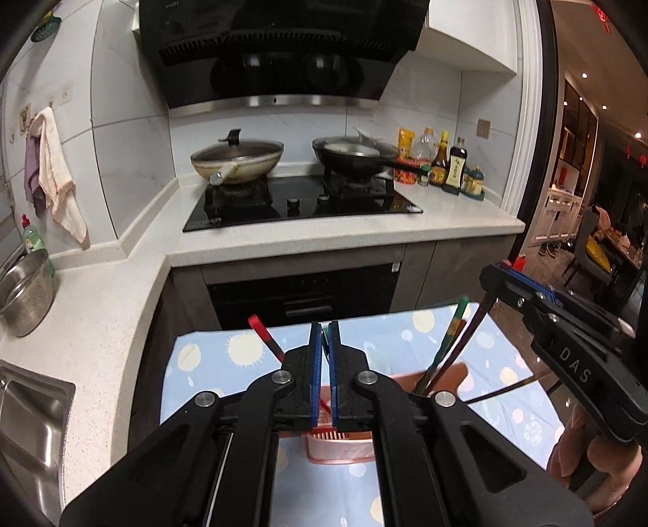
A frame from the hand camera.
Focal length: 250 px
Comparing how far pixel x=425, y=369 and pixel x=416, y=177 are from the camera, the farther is pixel x=416, y=177.
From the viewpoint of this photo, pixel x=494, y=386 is 34.0 centimeters away.
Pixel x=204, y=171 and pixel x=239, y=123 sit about 39.6 centimeters from each other.
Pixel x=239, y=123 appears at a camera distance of 89.9 centimeters.
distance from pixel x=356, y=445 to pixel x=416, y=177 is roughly 111.1 centimeters
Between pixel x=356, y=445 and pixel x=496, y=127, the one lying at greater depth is pixel x=496, y=127.
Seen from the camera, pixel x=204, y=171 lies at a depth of 65.9 centimeters.
